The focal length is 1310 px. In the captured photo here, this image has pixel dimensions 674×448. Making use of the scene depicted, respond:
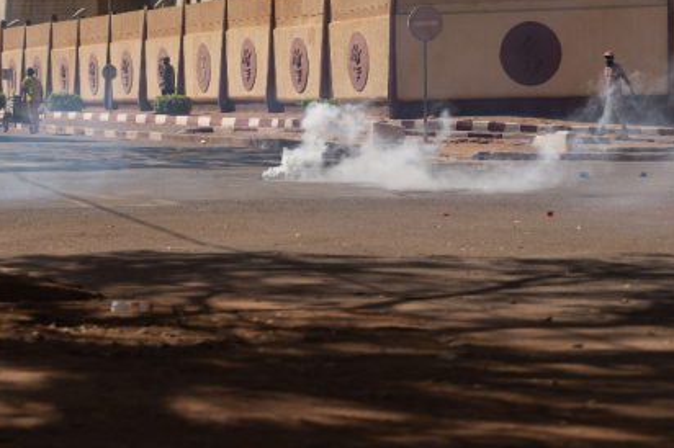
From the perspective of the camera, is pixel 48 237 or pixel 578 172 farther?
pixel 578 172

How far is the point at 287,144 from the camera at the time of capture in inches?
1031

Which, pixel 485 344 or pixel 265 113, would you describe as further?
pixel 265 113

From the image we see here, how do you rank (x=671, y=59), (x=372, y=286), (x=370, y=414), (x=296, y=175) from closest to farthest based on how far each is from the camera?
(x=370, y=414), (x=372, y=286), (x=296, y=175), (x=671, y=59)

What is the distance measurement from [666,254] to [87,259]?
13.7 feet

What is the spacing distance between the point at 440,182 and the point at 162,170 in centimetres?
491

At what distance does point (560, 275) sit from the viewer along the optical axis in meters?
8.41

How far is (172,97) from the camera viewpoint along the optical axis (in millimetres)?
41079

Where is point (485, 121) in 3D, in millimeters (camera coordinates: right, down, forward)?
(3239, -2236, 28631)

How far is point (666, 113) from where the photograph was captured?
30056mm

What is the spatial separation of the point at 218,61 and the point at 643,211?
31.3 metres

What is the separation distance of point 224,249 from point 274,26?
2948 centimetres

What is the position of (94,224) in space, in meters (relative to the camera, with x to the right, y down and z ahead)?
(-2.22, 0.01, 12.09)

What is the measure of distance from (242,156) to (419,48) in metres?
9.11

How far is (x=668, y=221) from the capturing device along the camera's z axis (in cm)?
1169

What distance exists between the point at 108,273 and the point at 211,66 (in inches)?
1379

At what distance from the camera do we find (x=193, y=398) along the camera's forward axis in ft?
16.9

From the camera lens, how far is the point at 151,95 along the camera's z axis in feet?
159

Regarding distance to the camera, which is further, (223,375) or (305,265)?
(305,265)

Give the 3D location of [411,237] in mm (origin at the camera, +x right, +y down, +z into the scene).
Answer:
(605, 113, 10681)

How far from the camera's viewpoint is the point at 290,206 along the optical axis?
44.2 ft

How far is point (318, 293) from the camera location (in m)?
7.81

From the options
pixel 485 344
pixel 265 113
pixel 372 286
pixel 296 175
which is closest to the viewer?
pixel 485 344
